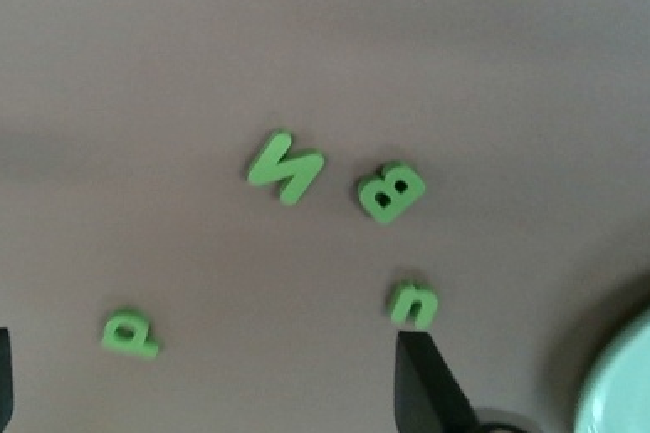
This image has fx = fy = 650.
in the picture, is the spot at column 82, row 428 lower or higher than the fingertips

Lower.

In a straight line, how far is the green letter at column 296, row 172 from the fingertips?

0.180 m.

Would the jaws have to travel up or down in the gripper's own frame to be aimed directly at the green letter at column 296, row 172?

Up.

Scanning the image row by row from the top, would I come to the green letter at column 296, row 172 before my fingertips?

Yes.

